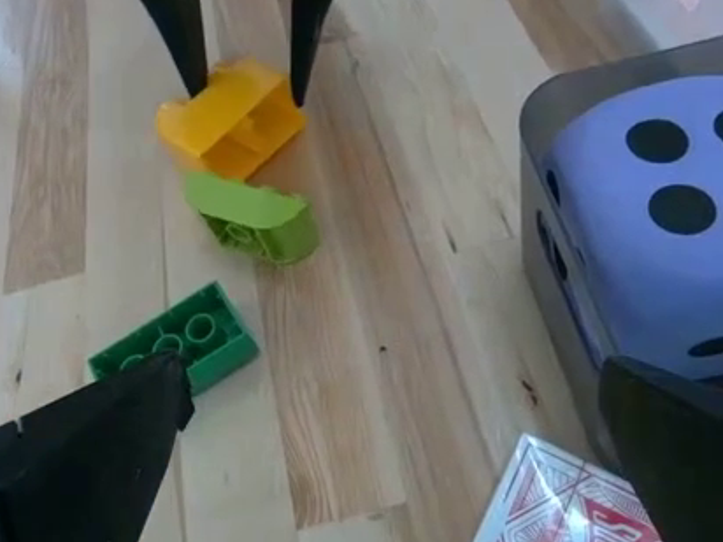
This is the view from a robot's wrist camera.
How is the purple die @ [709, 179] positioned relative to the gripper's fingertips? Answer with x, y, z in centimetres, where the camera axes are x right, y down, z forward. (9.6, -4.8, 5.5)
